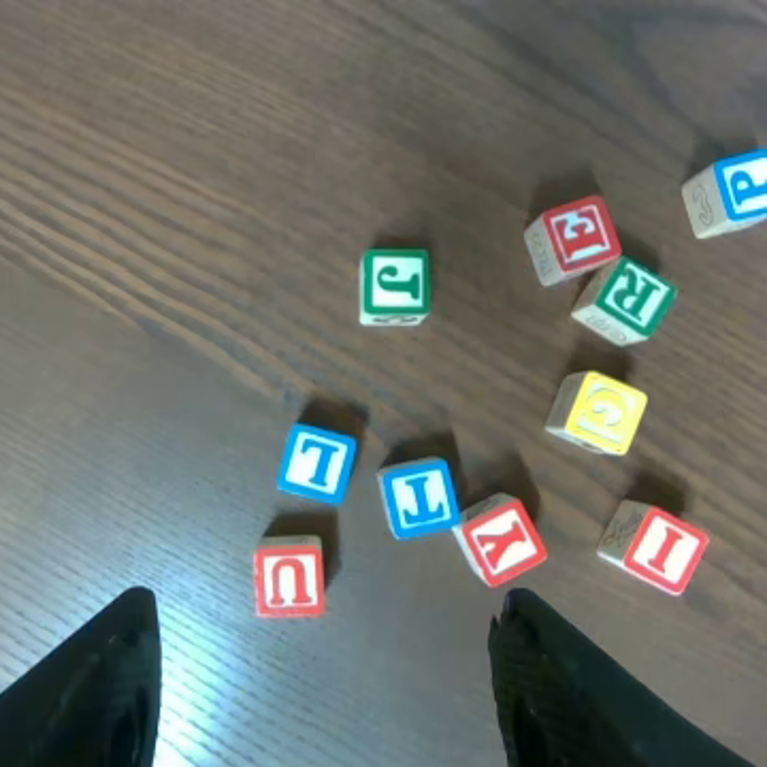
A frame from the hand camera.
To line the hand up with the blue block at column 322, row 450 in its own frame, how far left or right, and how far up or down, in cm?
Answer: right: 0.2, then down: 9.0
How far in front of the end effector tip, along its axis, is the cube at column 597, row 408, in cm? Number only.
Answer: 20.4
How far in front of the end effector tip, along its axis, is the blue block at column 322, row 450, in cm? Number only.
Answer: 19.4
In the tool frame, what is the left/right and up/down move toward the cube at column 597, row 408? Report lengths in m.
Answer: right: 0.125, then down: 0.074
